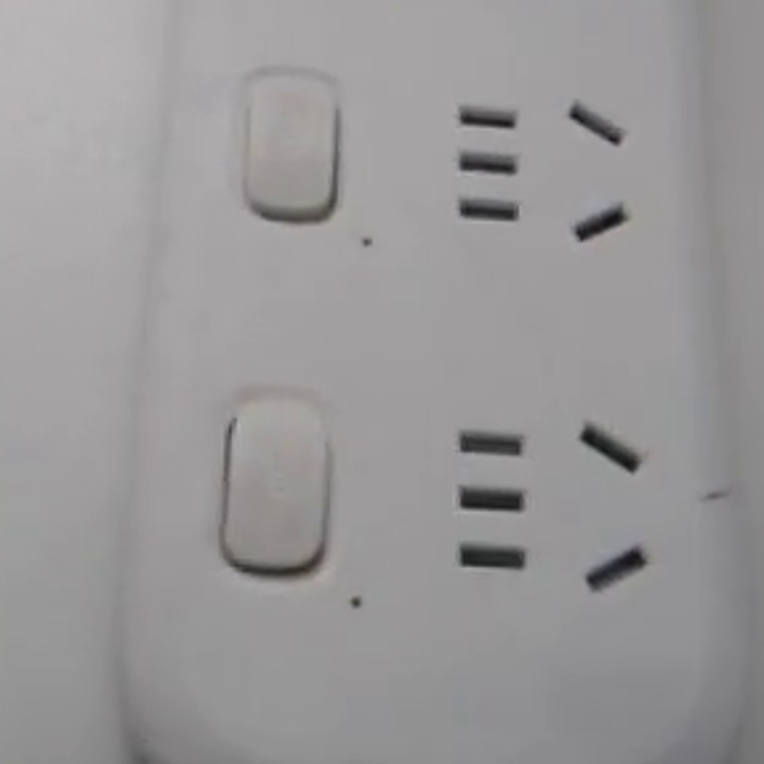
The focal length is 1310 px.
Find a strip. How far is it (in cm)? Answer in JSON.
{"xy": [437, 342], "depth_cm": 15.5}
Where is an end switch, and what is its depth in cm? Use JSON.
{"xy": [272, 485], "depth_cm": 14.6}
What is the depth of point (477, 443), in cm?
15.1
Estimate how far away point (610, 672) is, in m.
0.144
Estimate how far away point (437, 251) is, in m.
0.160
